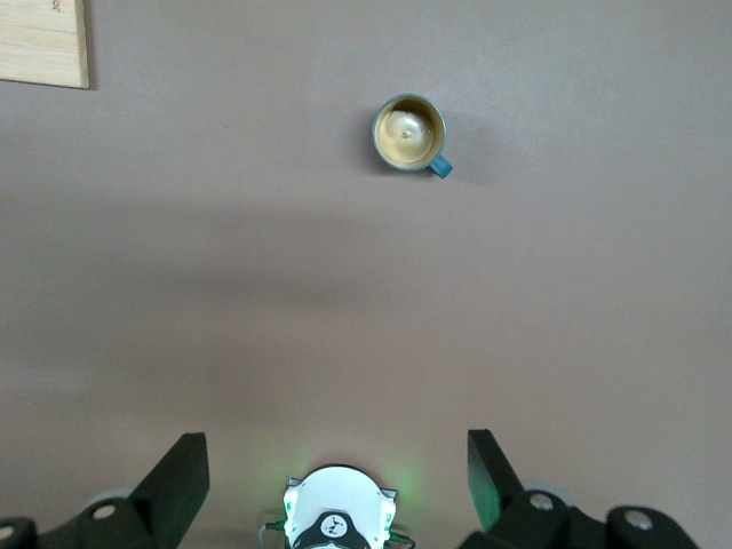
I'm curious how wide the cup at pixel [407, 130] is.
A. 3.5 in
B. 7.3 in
A

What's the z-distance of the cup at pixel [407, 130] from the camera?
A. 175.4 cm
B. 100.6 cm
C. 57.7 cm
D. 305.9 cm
C

